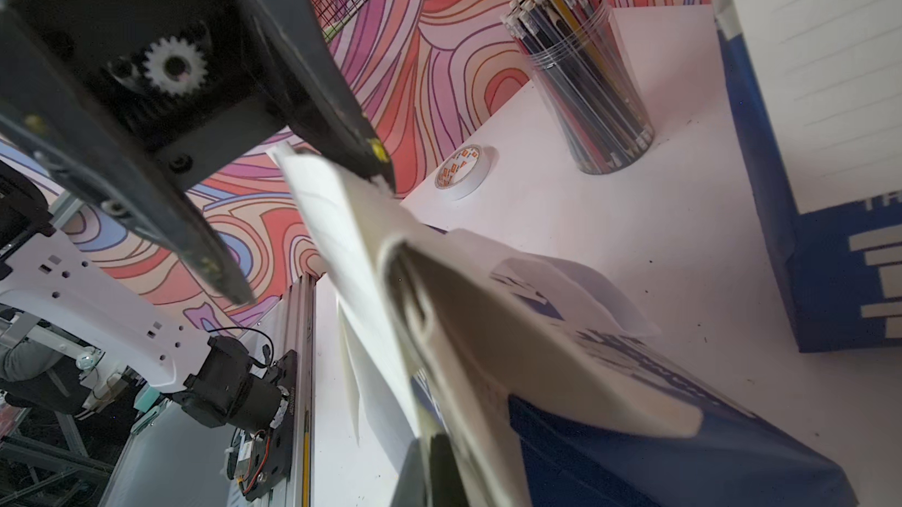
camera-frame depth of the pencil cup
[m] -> 0.348 m
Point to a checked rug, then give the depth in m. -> not in view
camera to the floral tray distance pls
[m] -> no floral tray in view
